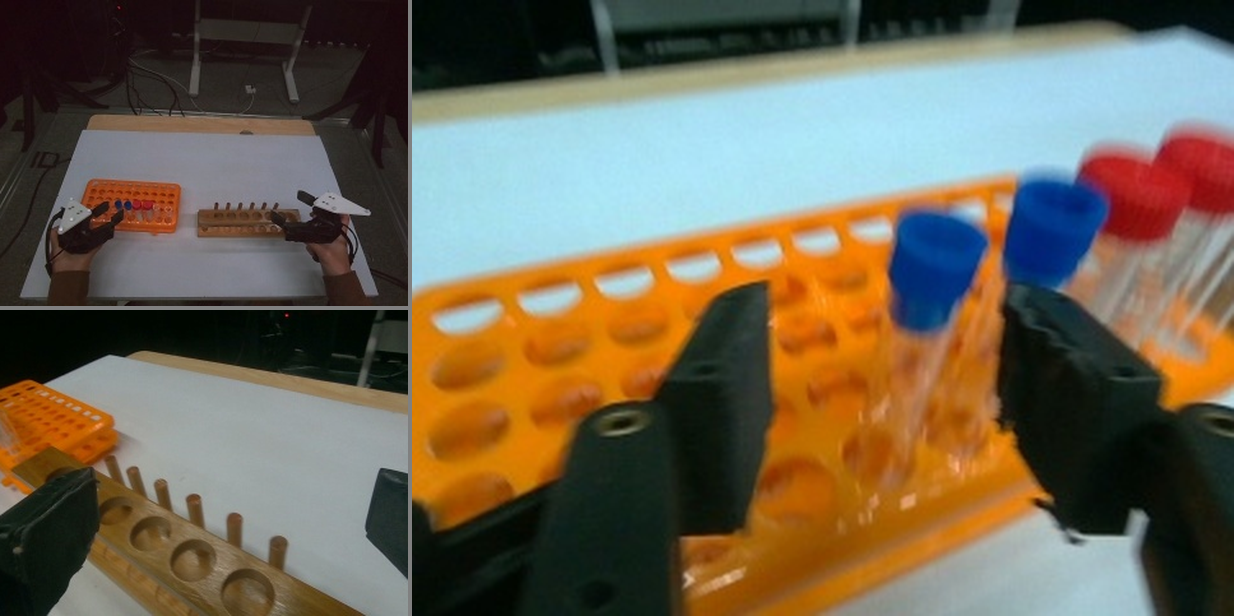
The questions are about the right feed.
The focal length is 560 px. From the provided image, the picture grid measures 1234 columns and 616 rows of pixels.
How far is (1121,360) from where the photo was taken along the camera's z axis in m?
0.072

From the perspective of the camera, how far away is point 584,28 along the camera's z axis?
1.908 meters

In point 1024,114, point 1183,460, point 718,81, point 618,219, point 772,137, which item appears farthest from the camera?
point 718,81

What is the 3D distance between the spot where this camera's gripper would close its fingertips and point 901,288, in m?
0.019

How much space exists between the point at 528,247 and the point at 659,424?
0.761ft

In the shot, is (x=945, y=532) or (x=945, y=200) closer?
(x=945, y=532)

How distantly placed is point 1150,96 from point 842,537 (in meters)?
0.489

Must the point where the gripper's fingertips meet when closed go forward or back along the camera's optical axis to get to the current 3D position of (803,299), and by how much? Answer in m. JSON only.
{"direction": "forward", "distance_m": 0.075}

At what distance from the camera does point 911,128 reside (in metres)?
0.384

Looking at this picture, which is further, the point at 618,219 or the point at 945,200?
the point at 618,219

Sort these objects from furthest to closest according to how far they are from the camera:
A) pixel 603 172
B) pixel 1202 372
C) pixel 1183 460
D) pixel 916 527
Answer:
pixel 603 172 → pixel 1202 372 → pixel 916 527 → pixel 1183 460

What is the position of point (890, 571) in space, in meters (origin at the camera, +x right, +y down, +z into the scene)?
(0.019, 0.072, 0.151)

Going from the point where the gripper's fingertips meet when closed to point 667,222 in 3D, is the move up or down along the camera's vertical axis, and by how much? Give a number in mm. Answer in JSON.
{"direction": "up", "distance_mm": 52}

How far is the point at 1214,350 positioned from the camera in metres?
0.175

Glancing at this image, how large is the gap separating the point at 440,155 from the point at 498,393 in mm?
239

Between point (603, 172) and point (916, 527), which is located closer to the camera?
point (916, 527)

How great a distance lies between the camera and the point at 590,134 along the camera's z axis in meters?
0.346

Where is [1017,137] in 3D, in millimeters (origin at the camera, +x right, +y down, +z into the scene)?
(136, -120, 387)

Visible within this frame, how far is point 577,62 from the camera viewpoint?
194.6cm

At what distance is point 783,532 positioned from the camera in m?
0.127

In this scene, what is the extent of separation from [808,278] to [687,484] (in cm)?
11.8

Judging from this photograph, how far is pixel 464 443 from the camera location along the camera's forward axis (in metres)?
0.144

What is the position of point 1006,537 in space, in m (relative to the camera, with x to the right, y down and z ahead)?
(0.059, 0.073, 0.175)

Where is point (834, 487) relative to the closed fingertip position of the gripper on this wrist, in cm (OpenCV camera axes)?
(-0.9, 3.6, 2.3)

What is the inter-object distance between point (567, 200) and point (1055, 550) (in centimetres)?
27.3

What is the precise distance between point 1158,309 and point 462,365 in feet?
0.607

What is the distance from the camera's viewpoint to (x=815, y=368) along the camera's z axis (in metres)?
0.160
